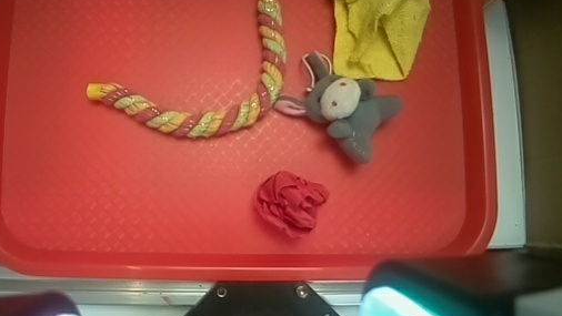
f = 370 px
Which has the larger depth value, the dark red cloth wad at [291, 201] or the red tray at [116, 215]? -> red tray
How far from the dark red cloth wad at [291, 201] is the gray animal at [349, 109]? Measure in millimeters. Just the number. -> 77
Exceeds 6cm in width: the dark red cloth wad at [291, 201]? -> No
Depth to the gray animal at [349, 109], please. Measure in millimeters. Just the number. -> 255
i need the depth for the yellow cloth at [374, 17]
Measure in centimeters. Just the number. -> 25.7
